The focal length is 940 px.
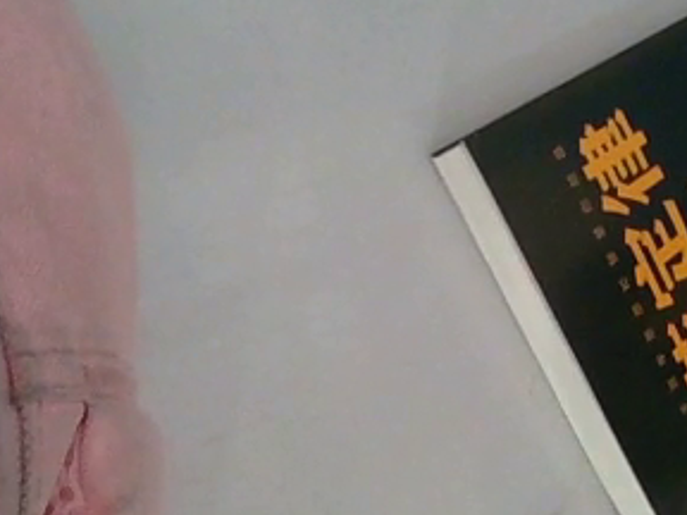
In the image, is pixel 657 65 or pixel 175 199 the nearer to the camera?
pixel 175 199

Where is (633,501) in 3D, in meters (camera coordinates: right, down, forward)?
(0.080, 0.068, 0.250)

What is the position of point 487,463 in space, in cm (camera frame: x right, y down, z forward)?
(3.8, 5.4, 23.9)

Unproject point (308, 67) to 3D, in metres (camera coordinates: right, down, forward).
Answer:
(-0.007, -0.046, 0.237)

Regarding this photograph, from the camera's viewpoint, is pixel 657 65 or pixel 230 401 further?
pixel 657 65

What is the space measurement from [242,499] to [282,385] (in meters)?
0.027

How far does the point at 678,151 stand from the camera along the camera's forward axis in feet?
0.894

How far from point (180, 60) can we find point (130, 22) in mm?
13

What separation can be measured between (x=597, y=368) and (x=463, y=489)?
4.8 centimetres

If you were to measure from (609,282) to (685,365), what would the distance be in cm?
3.6

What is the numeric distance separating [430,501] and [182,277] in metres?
0.081

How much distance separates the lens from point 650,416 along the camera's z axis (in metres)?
0.249

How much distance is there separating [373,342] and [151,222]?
59 millimetres

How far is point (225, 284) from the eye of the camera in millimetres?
217

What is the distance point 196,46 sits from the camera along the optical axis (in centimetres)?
22.5

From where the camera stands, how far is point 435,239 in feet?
0.802

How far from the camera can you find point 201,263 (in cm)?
21.6

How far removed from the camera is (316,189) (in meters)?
0.232

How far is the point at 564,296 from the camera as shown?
24.3 cm

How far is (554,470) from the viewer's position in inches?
9.81
